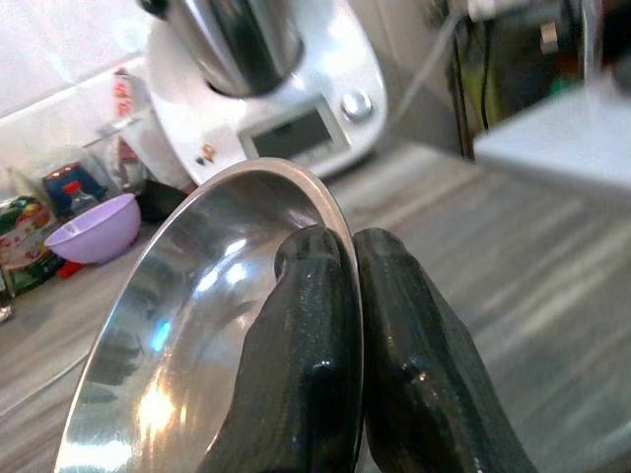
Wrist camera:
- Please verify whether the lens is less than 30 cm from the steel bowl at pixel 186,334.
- Yes
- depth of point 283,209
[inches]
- Roughly 6.1 in
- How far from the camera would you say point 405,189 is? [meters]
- Roughly 0.384 m
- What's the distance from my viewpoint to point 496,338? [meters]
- Roughly 0.197 m
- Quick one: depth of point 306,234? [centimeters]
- Roughly 9.1 cm
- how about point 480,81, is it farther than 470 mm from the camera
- Yes
